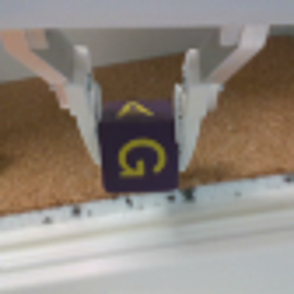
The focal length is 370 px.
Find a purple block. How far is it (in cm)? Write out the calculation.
Pixel: (138, 152)
Edge pixels: (103, 147), (176, 147)
Span in the image = 176 - 103 = 73 px
Real span ≈ 3.7 cm
Distance = focal length · real span / span in the image = 370 · 3.7 / 73 = 18.8 cm
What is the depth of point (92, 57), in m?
0.487
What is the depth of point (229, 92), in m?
0.320
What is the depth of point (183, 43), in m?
0.481
